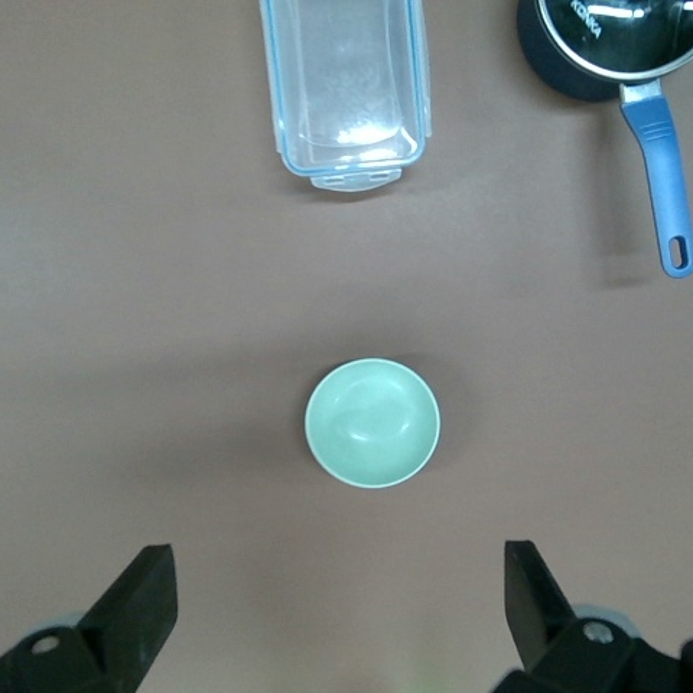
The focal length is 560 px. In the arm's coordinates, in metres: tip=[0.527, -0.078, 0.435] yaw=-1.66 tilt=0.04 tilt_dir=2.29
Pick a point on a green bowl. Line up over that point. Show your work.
Green bowl: pixel (371, 410)
Spot straight below the gripper: (374, 346)
Gap right in the picture ≈ -0.004 m
Gap up in the picture ≈ -0.070 m
Picture right, in the arm's axes = (cos(yaw), sin(yaw)) = (cos(-1.66), sin(-1.66)) = (-0.089, -0.996)
Picture up, in the arm's axes = (-sin(yaw), cos(yaw)) = (0.996, -0.089)
Move = gap right * picture right + gap up * picture up = -0.004 * (-0.089, -0.996) + (-0.070) * (0.996, -0.089) = (-0.069, 0.010) m
New position = tip + move = (0.527, -0.078) + (-0.069, 0.010) = (0.458, -0.068) m
Length of the move = sqrt((-0.069)^2 + 0.010^2) = 0.070 m
Already lined up (within 0.02 m)? 0.070 >= 0.02, so no
